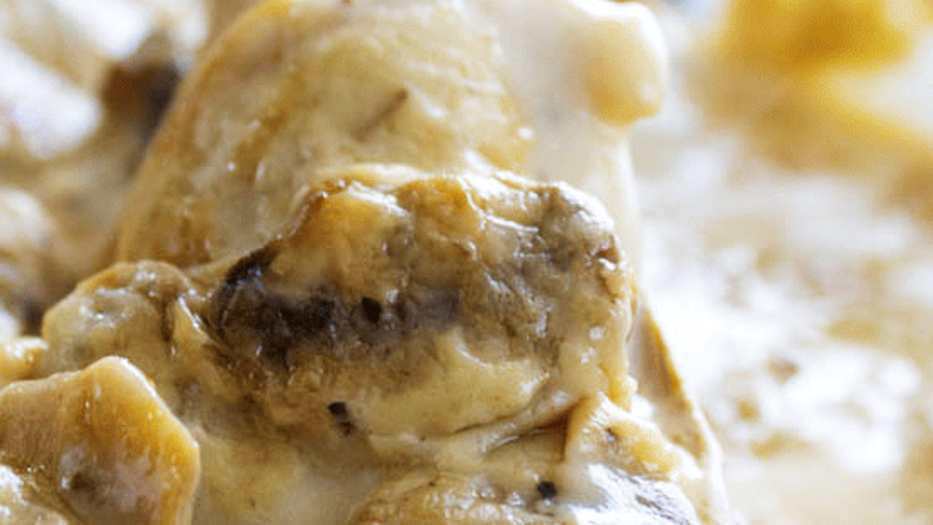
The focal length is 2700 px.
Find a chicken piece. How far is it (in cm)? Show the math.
Pixel: (393, 99)
Opposite edges: (143, 165), (658, 38)
Size in pixels = sqrt((658 - 143)^2 + (165 - 38)^2) = 530 px
Physical size: about 4.5 cm
Depth = focal length * physical size / size in pixels = 2700 * 4.5 / 530 = 22.9 cm
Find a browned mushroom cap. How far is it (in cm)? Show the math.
Pixel: (427, 306)
Opposite edges: (209, 330), (627, 289)
Size in pixels = sqrt((627 - 209)^2 + (330 - 289)^2) = 420 px
Physical size: about 3.2 cm
Depth = focal length * physical size / size in pixels = 2700 * 3.2 / 420 = 20.6 cm
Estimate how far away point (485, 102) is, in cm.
22.8
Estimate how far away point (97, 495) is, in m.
0.197
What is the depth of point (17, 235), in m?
0.280
